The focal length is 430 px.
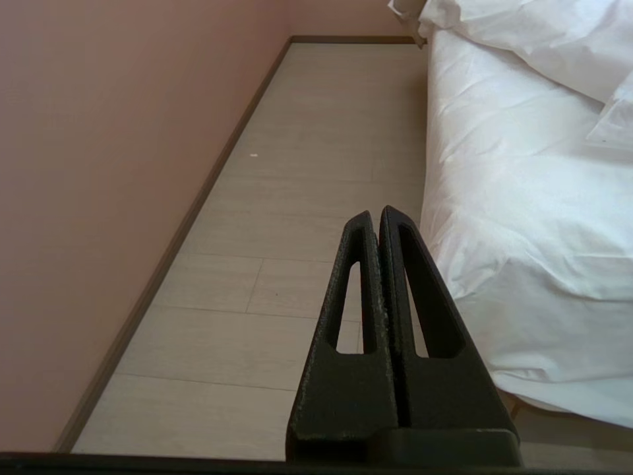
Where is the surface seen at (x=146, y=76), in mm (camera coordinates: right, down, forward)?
(-409, -388, 1058)

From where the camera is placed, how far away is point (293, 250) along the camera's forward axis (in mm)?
1287

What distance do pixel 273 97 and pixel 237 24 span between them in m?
0.452

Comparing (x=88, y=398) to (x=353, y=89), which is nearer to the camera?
(x=88, y=398)

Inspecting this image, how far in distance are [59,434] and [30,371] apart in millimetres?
164

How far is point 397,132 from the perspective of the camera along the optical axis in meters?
1.785

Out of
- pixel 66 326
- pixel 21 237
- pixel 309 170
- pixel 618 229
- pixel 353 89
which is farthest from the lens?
pixel 353 89

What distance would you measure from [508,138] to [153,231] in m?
0.894

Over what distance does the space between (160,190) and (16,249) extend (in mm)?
475

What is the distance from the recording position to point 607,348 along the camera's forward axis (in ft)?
1.711

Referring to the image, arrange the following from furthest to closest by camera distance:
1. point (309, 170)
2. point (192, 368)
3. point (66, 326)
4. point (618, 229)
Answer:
point (309, 170), point (192, 368), point (66, 326), point (618, 229)

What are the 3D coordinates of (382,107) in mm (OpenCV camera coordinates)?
(308, -600, 1965)

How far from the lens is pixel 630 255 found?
0.455 m

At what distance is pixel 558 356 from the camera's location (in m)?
0.552

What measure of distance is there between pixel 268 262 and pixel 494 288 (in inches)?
32.70

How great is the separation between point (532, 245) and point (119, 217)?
861 mm

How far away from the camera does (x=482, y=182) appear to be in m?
0.537

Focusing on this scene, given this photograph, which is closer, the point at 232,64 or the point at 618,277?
the point at 618,277

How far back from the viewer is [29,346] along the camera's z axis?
752mm

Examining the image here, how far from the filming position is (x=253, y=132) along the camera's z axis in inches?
71.73

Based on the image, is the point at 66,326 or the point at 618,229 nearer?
the point at 618,229

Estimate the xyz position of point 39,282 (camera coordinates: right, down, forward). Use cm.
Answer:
(-48.1, 7.8, 76.7)

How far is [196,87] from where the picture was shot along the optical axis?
1.340m
